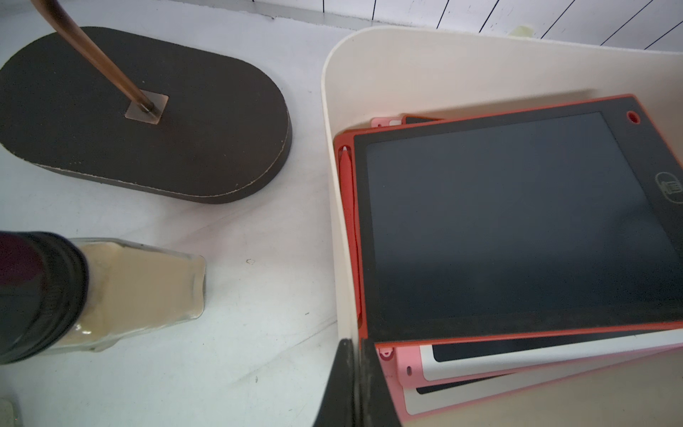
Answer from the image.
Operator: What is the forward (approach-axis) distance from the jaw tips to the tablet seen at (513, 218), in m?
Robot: I'd say 0.062 m.
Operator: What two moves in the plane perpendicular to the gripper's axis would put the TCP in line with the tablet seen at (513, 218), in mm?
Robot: Shift 96 mm right and 22 mm up.
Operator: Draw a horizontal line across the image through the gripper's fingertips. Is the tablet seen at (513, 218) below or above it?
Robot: The tablet seen at (513, 218) appears above the gripper's fingertips in the image.
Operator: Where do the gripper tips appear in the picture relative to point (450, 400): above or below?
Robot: The gripper tips appear above point (450, 400) in the picture.
